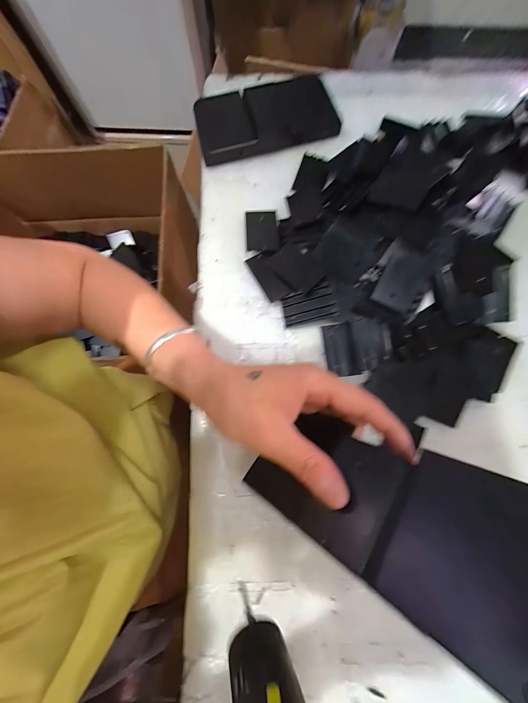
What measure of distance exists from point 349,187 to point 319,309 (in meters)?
0.141

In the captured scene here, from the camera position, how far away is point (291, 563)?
25.3 centimetres

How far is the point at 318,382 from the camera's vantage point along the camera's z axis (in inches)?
6.86

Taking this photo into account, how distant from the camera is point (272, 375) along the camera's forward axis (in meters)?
0.180

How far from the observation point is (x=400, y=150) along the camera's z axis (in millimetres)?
302

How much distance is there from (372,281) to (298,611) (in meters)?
0.314

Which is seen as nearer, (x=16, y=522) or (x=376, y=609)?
(x=16, y=522)

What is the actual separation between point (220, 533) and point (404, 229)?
33.9 cm

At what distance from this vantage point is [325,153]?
333 mm

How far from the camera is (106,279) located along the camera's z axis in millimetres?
257

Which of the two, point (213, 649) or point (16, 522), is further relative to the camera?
point (213, 649)

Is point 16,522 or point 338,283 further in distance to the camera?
point 338,283

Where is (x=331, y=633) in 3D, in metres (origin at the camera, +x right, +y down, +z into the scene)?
(0.059, 0.246, 0.245)

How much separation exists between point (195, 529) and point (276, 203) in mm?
346

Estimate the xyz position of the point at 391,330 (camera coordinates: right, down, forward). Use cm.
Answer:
(12.6, -2.1, 27.7)

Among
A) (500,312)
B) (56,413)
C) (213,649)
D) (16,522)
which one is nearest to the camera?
(16,522)

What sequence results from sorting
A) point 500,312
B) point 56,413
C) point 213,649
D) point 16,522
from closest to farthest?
point 16,522
point 56,413
point 213,649
point 500,312

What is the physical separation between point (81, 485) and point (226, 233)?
0.897 ft

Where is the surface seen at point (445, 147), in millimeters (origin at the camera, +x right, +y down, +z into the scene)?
(194, -218, 301)

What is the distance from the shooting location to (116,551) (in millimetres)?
253

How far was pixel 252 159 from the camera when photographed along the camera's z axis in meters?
0.337

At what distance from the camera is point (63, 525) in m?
0.179

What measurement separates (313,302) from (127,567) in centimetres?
30.8
